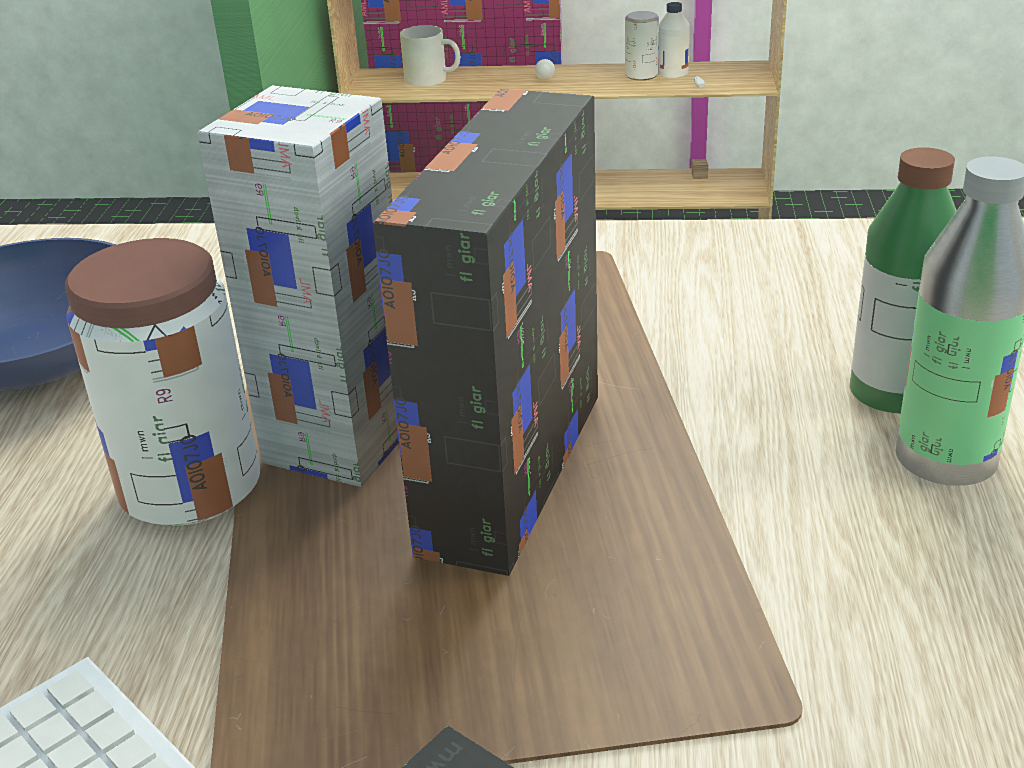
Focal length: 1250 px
Going straight from point [16, 221] to the box at [307, 274] covers 282.8 cm.
The camera is separated from the bottle at [967, 333] by 66.5 cm.
The range from the camera to the box at [307, 274] is 66.7 cm.
